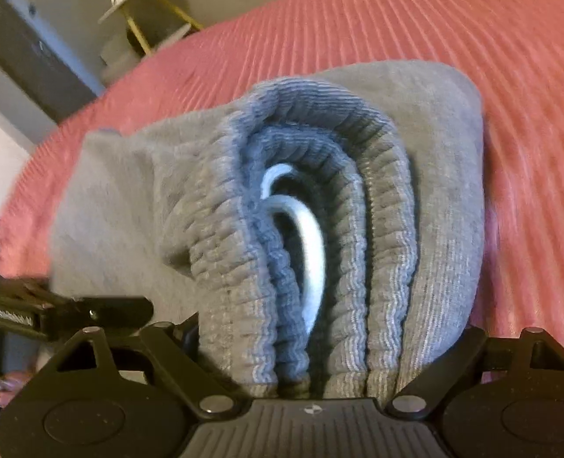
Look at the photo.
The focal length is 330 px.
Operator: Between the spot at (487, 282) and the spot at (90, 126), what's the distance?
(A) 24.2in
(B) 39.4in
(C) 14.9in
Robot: A
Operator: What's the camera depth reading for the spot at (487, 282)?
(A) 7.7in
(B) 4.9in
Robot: B
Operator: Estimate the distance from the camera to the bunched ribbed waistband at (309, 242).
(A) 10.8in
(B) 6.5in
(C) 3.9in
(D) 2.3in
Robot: C
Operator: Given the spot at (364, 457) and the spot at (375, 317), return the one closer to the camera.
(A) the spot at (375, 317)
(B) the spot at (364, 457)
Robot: B
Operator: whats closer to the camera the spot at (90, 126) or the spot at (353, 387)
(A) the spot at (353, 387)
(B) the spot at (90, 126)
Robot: A
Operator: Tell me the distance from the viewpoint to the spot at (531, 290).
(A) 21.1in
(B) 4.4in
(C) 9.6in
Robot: B
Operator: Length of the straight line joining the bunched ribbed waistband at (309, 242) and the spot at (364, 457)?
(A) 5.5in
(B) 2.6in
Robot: B
